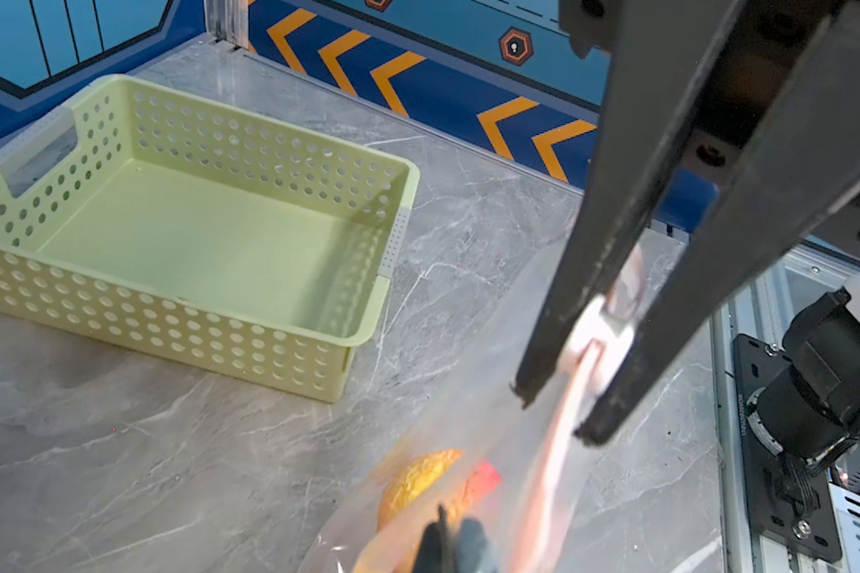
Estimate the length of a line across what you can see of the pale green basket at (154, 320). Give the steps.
Real size ≈ 22.4 cm
Opposite edges: (131, 347), (201, 98)
Apparent size = √((201 - 131)² + (347 - 98)²) = 259 px
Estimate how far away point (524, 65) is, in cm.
72.2
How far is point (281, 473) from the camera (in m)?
0.379
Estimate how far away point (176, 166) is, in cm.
55.2
